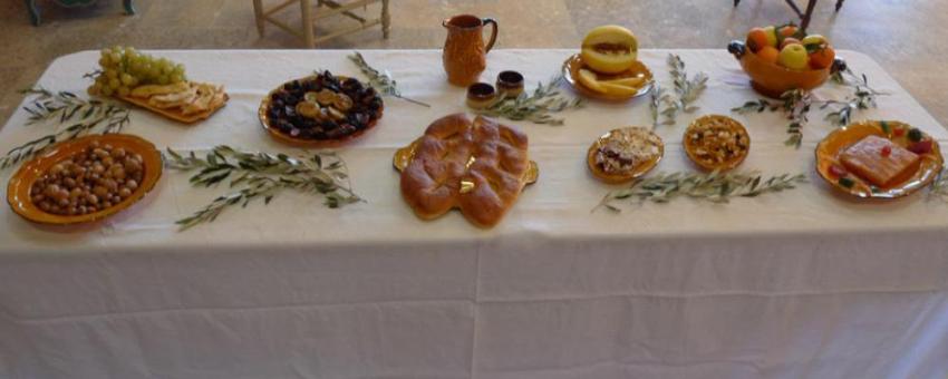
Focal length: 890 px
Operator: Guess how far the bowl of nuts at (85, 180) is from the lens. Answer in m. Tell me briefly.
Robot: The bowl of nuts at (85, 180) is at a depth of 1.82 metres.
Operator: Compute the depth of the yellow ceramic plate at (67, 152) in camera coordinates. Answer in m. Tell me briefly.
Robot: The camera sees the yellow ceramic plate at (67, 152) at a depth of 1.91 metres.
Operator: Please report the distance between the lens and the olive leaf sprig at (700, 187). Answer in m. Tell me briefly.
Robot: In camera coordinates, the olive leaf sprig at (700, 187) has a depth of 1.92 metres.
